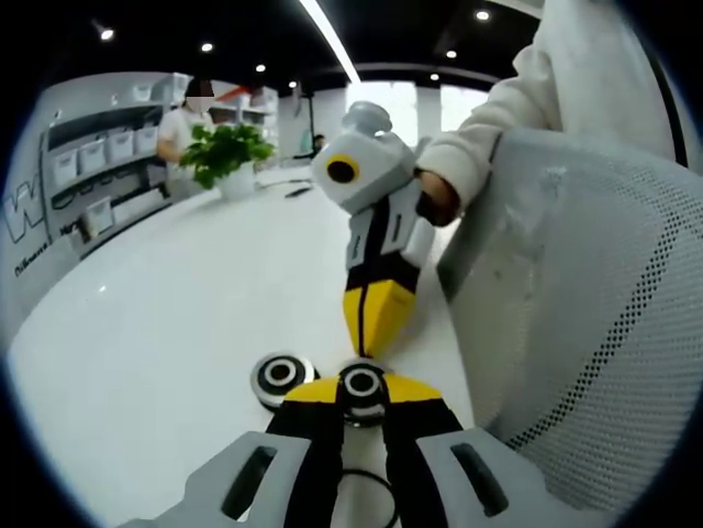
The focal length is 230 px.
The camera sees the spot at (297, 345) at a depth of 17.3 centimetres.
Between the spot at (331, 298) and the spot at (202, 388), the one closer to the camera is the spot at (202, 388).
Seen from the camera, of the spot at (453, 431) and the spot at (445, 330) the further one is the spot at (445, 330).
